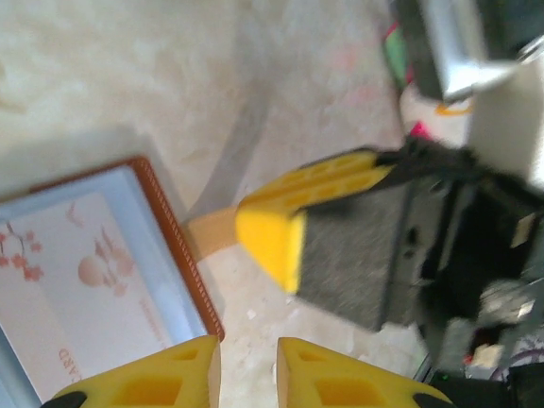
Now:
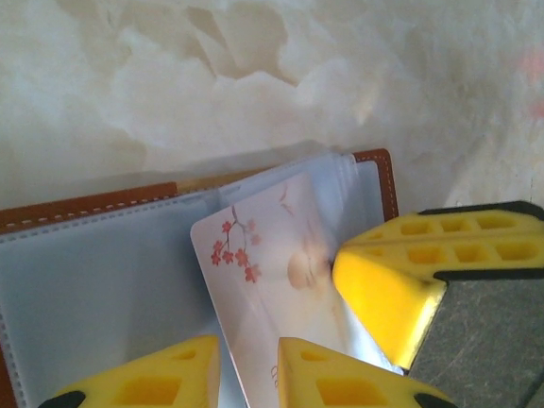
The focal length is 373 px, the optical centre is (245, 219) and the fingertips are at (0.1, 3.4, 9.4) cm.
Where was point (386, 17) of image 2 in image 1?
[127, 42]
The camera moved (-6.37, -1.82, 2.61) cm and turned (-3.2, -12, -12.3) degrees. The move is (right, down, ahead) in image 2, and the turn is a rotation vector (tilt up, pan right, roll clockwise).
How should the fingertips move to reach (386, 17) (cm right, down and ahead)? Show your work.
Match in image 1: (127, 42)
Lens distortion: small
With the camera's turn undone = (127, 42) rotated by (3.2, 12, 12.3) degrees = (248, 9)
Parallax in x = 248 − 386 = -138 px
Pixels from centre = 248 − 245 = 3 px
Depth = (focal length × move right − pixels from centre × move ahead) / parallax = (373 × (-6.37) − 3 × 2.61) / (-138) = (-2376.01 − 7.83) / (-138) = -2383.84 / (-138) = 17.3 cm
Right of the camera = (x − centre x) × depth / focal length = (386 − 245) × 17.3 / 373 = 6.5 cm
Down from the camera = (y − centre y) × depth / focal length = (17 − 219) × 17.3 / 373 = -9.4 cm
Offset = (right, down, depth) − fingertips = (6.5, -9.4, 17.3) − (0.1, 3.4, 9.4) = (6.4, -12.8, 7.9) cm
Between the fingers? no
